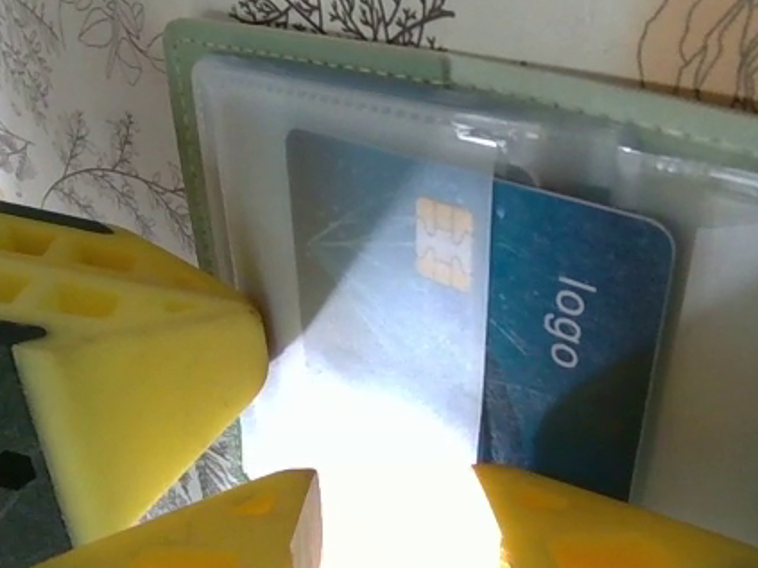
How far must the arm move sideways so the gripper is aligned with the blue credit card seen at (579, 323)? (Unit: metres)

For the blue credit card seen at (579, 323): 0.02 metres right.

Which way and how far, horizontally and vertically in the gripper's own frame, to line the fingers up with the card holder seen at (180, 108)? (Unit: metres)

To line the gripper up with the card holder seen at (180, 108) in its own frame, it should move 0.04 metres left and 0.04 metres up.

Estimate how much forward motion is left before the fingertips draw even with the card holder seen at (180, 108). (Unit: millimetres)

Approximately 59 millimetres.

